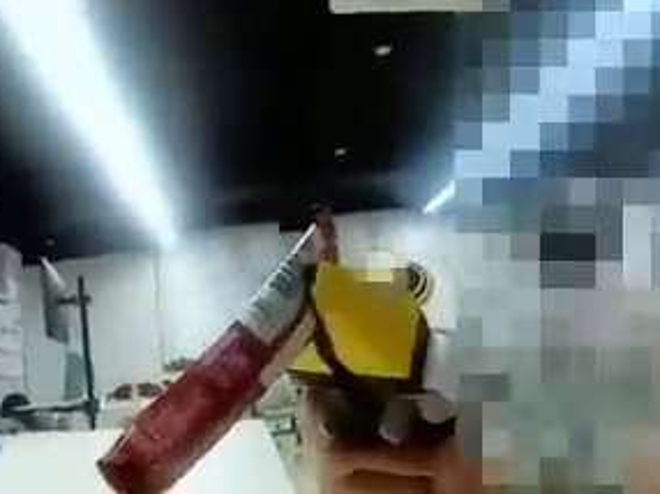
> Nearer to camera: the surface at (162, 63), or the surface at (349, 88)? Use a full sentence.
Looking at the surface at (162, 63) and the surface at (349, 88), what sits nearer the lens is the surface at (162, 63).
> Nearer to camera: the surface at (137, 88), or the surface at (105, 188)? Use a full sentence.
Looking at the surface at (137, 88) and the surface at (105, 188), what sits nearer the lens is the surface at (137, 88).
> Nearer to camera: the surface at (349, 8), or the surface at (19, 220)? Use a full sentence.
Looking at the surface at (349, 8) and the surface at (19, 220), what sits nearer the lens is the surface at (349, 8).
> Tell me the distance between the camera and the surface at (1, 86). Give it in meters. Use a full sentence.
The image puts the surface at (1, 86) at a depth of 2.27m.
